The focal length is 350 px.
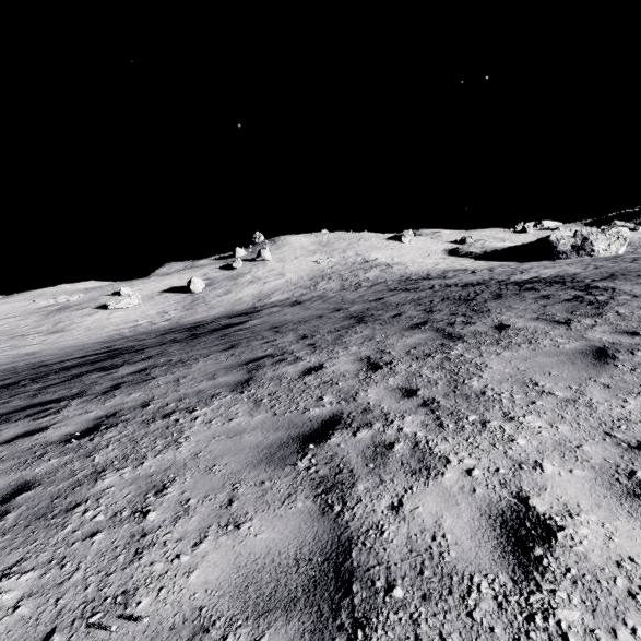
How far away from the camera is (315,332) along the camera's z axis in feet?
34.0

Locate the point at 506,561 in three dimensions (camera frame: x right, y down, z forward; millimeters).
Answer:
(1008, 1311, 1959)

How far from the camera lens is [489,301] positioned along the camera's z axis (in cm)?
1088

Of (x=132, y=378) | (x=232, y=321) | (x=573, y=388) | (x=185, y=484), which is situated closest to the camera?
(x=185, y=484)

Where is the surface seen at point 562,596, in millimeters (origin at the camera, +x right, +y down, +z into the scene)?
(1172, 1335, 1752)

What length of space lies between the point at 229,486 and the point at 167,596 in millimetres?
943

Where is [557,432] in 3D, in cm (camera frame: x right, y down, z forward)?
(210, 99, 317)

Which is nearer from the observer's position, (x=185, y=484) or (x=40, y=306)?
(x=185, y=484)

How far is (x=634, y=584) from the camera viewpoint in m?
1.78

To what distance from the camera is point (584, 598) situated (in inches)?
68.3

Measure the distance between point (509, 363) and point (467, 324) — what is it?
301 centimetres

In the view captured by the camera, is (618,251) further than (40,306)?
Yes

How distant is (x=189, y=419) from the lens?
14.5ft

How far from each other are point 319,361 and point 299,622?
15.7 feet

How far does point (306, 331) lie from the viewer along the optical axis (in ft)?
35.8

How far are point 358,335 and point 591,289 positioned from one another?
7150 mm

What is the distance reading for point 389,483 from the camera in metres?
2.71

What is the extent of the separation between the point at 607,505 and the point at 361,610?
173 centimetres

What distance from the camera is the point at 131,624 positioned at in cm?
183

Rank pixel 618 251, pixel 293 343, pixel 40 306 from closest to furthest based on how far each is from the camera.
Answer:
1. pixel 293 343
2. pixel 40 306
3. pixel 618 251

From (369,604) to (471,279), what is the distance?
23.5m

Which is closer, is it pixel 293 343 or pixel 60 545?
pixel 60 545

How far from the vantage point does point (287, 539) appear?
2.27 meters
